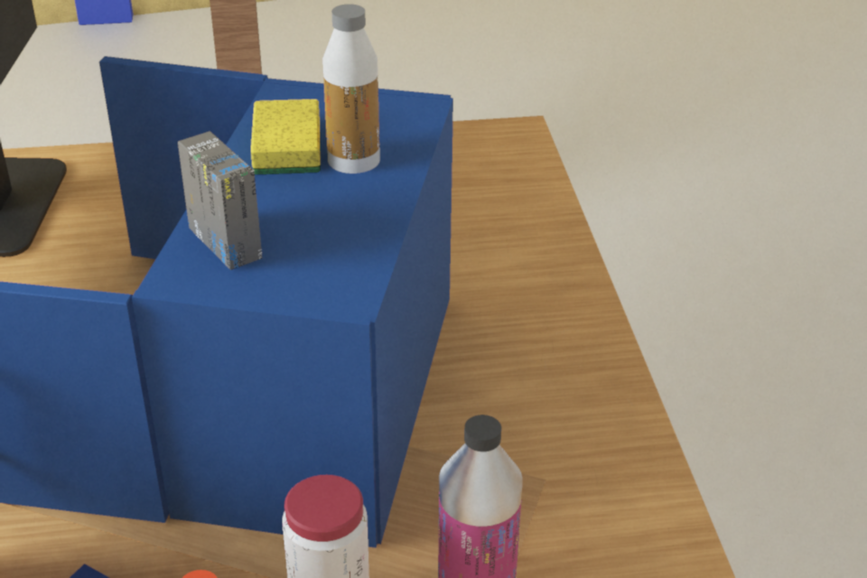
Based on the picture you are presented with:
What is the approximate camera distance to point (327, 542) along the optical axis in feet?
3.298

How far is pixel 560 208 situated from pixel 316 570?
2.434ft

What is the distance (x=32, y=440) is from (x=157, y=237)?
16.21 inches

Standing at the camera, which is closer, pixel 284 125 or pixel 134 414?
pixel 134 414

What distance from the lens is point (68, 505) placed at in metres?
1.195

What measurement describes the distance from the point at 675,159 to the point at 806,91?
56.7 cm

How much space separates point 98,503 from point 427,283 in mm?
384

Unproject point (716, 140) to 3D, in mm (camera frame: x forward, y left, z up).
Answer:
(3350, -751, 394)

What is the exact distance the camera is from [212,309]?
3.382 feet

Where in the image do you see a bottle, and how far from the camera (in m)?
[480,506], 1.026 m

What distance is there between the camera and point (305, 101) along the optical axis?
125.1 cm

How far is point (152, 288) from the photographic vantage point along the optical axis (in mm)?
1049

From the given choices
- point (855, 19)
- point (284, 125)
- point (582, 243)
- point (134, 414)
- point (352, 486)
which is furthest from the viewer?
point (855, 19)

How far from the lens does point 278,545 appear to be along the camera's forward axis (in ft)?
3.846

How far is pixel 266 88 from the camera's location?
4.359ft

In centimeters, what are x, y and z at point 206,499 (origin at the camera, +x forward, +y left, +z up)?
(117.2, 21.1, -19.6)

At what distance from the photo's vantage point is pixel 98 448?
1.141 metres

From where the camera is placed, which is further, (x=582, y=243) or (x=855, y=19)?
(x=855, y=19)
